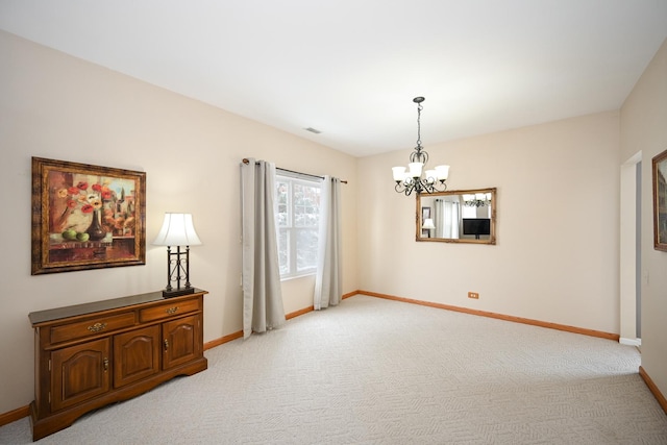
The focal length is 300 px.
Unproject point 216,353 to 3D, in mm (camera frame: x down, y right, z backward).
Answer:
(1409, -1258, -3221)

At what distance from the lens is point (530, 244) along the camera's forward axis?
4098 millimetres

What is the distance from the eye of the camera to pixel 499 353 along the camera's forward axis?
10.5ft

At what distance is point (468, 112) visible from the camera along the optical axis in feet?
11.8

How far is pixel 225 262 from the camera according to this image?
11.6ft

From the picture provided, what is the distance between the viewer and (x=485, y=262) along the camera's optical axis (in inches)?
176

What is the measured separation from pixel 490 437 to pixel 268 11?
311 centimetres

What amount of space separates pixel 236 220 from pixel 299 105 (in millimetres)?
1553

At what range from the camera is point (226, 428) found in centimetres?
207

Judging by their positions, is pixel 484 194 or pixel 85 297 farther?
pixel 484 194

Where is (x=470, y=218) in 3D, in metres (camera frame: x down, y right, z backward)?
(-0.06, 2.10, -4.60)

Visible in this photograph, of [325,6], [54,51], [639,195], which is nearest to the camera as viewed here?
[325,6]

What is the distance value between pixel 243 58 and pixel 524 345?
13.5 feet

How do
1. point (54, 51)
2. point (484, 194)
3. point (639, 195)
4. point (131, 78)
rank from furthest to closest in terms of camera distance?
point (484, 194) > point (639, 195) > point (131, 78) > point (54, 51)

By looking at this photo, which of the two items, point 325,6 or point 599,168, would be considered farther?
point 599,168

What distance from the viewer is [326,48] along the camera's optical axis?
7.59 ft

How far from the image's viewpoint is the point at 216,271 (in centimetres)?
346

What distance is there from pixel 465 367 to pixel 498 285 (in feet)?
6.18

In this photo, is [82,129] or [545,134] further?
[545,134]

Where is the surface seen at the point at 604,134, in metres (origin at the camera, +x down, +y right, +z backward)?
(-1.05, 3.27, -3.61)

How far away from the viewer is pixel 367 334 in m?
3.81

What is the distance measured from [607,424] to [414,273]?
3183 millimetres

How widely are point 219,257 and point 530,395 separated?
327 cm
